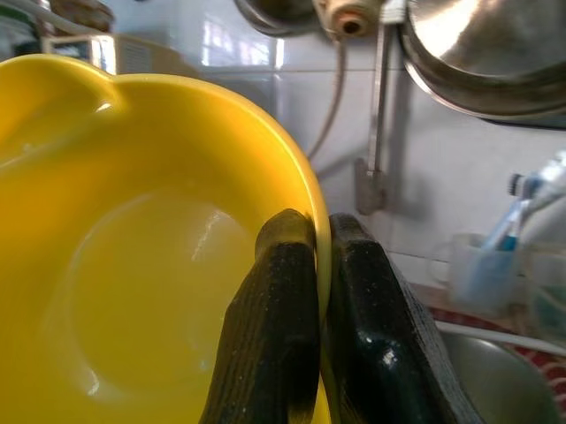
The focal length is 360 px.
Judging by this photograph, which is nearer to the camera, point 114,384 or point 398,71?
point 114,384

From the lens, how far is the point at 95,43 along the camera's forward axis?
1.393 feet

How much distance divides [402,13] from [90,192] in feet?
0.80

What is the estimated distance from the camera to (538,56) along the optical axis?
32.5 centimetres

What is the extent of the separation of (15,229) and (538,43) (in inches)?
16.32

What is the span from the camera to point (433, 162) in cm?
45.2

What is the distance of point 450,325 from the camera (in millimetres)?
380

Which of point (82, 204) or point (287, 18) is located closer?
point (82, 204)

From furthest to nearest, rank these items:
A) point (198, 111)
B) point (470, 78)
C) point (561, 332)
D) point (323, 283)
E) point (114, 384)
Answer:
point (470, 78) > point (561, 332) > point (114, 384) > point (198, 111) > point (323, 283)

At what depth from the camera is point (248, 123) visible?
95 mm

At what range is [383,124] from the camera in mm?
446

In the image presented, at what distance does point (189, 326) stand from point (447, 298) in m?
0.38

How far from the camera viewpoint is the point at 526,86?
344 mm

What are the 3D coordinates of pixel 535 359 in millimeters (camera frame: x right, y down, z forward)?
(237, 143, 334)

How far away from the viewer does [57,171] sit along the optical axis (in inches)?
5.23

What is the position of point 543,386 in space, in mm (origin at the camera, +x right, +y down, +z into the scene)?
(226, 156, 309)

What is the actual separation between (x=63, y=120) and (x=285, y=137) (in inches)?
3.41

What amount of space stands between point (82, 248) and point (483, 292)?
39.5cm

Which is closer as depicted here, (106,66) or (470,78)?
(470,78)

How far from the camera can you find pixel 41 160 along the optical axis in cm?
12.9

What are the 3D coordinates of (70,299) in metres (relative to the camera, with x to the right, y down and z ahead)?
(-0.087, 0.038, 0.145)

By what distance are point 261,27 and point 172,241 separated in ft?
1.42

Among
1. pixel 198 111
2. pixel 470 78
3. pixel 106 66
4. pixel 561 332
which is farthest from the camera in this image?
pixel 106 66
